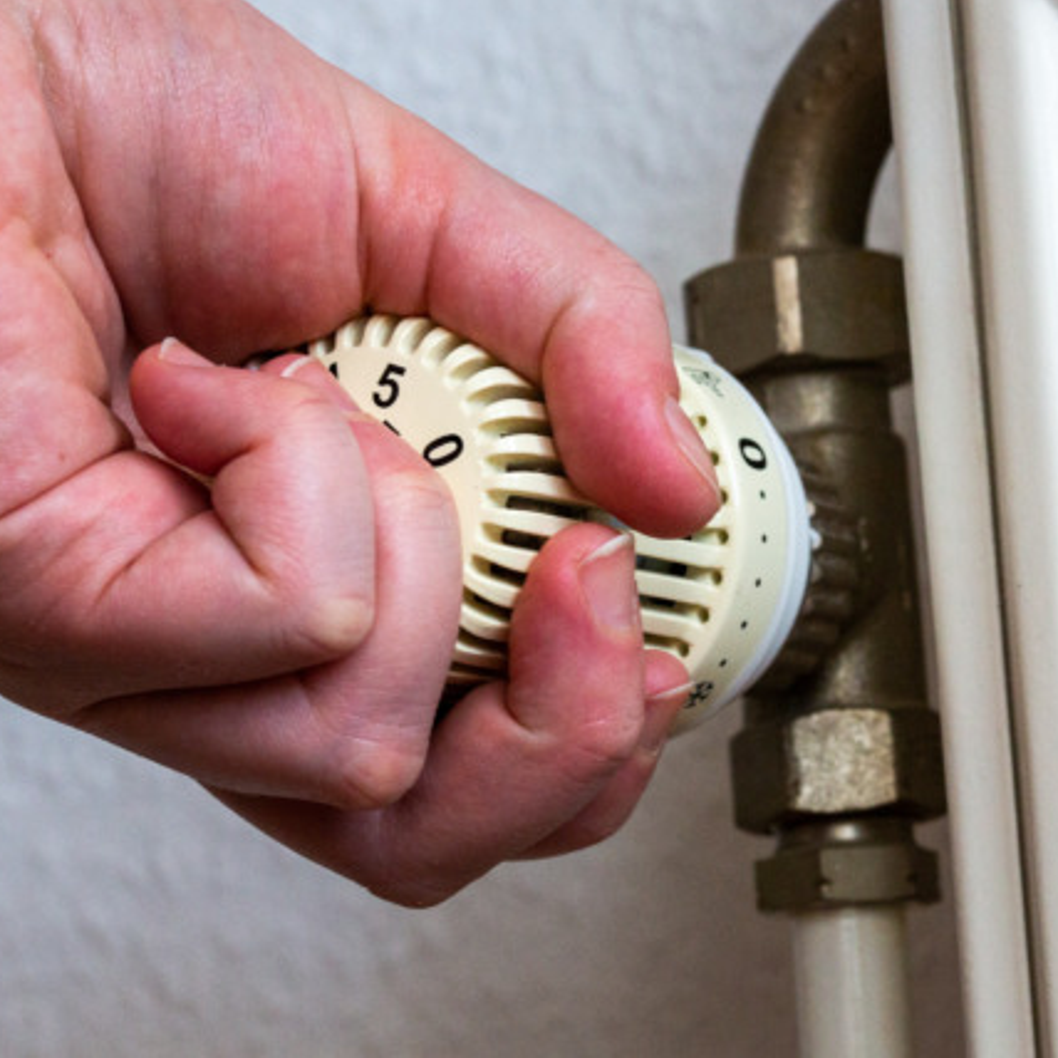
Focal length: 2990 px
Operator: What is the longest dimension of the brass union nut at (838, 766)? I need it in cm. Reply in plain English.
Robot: It's about 3 centimetres long.
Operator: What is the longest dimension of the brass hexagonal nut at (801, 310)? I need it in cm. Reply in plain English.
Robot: It's about 3 centimetres long.
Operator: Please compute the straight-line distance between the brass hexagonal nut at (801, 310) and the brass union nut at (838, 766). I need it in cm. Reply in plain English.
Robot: It's about 7 centimetres.
